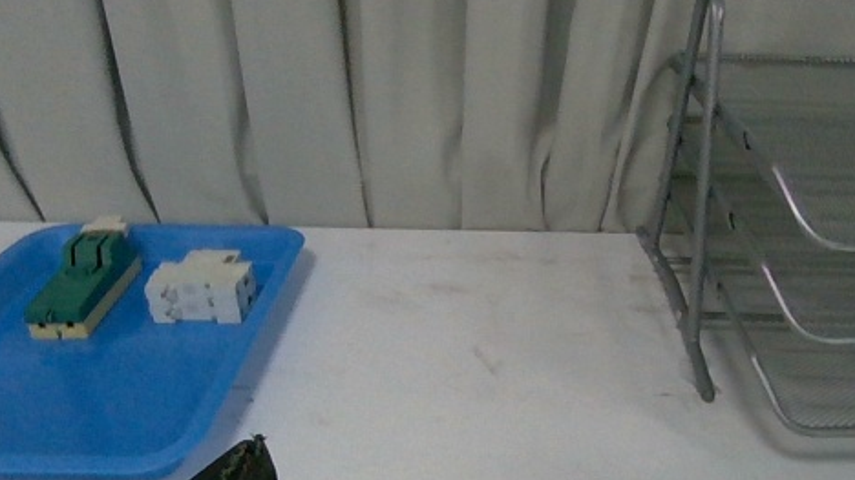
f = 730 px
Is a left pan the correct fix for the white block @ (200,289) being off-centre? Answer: Yes
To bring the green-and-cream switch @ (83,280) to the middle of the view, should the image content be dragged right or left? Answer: Right
